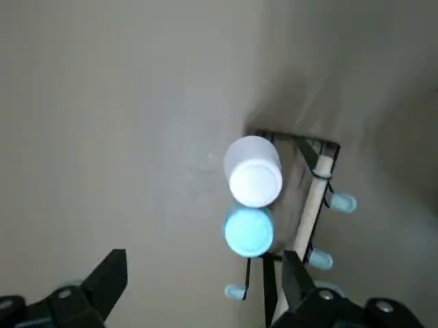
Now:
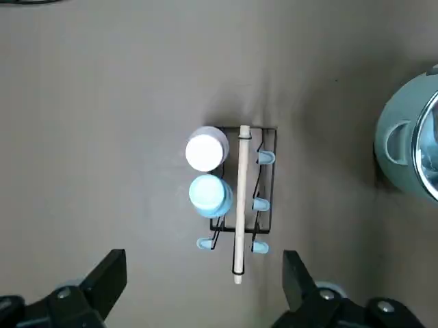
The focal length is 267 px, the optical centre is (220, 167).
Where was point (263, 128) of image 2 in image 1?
[322, 141]
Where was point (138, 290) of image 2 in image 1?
[139, 300]
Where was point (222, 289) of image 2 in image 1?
[235, 314]
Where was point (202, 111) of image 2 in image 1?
[246, 108]
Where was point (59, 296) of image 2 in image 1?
on the gripper
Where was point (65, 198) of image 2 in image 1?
[62, 189]
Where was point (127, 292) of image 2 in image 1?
[126, 301]
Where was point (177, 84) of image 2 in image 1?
[218, 68]
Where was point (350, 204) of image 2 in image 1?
[409, 247]
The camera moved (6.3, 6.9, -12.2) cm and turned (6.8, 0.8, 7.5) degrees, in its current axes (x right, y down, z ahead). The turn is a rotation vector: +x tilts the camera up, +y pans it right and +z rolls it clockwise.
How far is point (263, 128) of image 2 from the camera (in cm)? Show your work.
Same point in image 1: (322, 141)
Lens distortion: small
Without the rotation = (322, 141) rotated by (-6.8, -0.8, -7.5) degrees = (315, 160)
Parallax in x = 315 − 263 = 52 px
Pixels from centre = 315 − 220 = 95 px
Depth = (focal length × move right − pixels from centre × move ahead) ÷ parallax = (267 × 6.3 − 95 × (-12.2)) ÷ 52 = (1682.1 − (-1159)) ÷ 52 = 2841.1 ÷ 52 = 54.6 cm
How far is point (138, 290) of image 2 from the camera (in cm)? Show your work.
Same point in image 1: (139, 300)
Lens distortion: small
Without the rotation = (139, 300) rotated by (-6.8, -0.8, -7.5) degrees = (150, 354)
Parallax in y = 354 − 290 = 64 px
Pixels from centre = 354 − 167 = 187 px
Depth = (focal length × move down − pixels from centre × move ahead) ÷ parallax = (267 × 6.9 − 187 × (-12.2)) ÷ 64 = (1842.3 − (-2281.4)) ÷ 64 = 4123.7 ÷ 64 = 64.4 cm
